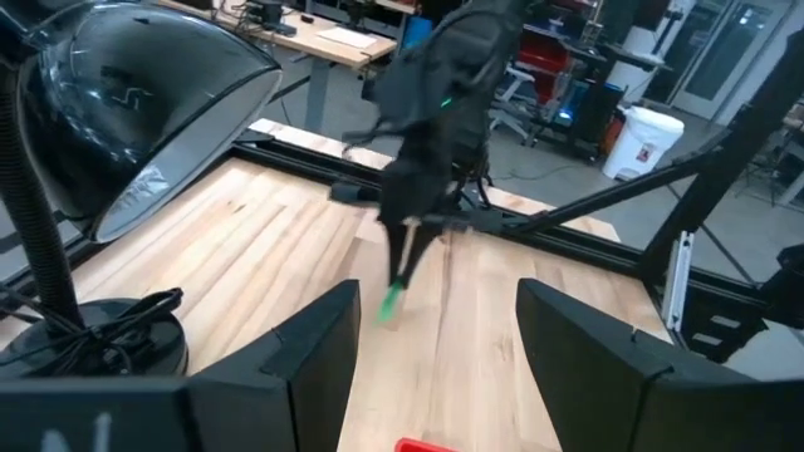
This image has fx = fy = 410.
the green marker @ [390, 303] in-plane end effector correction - Left 2.9 centimetres; down 18.0 centimetres.
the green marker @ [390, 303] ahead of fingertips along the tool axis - 30.8 centimetres.
